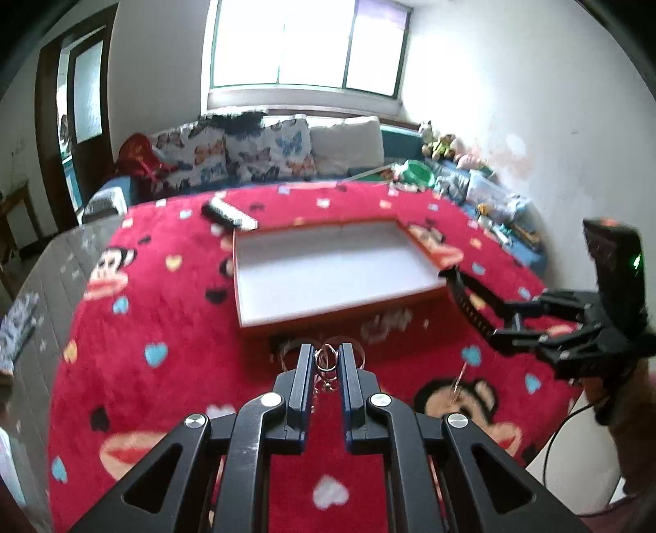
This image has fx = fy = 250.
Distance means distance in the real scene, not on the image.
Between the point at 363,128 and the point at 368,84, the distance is 46 inches.
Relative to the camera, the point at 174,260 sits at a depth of 14 inches.
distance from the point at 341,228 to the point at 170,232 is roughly 13 inches
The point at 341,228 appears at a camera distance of 18 inches.
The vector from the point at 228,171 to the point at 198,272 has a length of 59 inches.
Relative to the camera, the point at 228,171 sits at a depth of 60 inches.
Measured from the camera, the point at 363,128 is 65 inches away.
